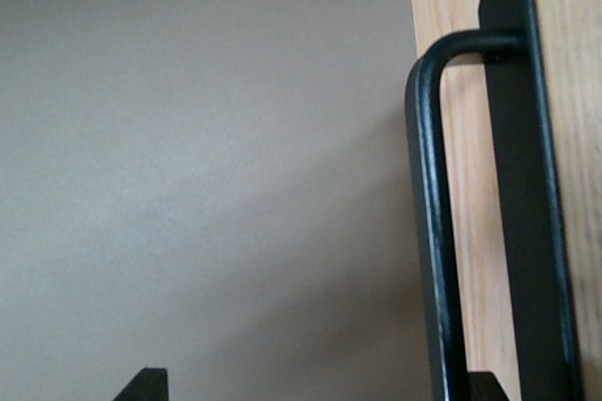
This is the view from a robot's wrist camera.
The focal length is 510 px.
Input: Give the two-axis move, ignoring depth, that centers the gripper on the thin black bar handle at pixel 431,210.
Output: right: 3.4 centimetres and up: 5.1 centimetres
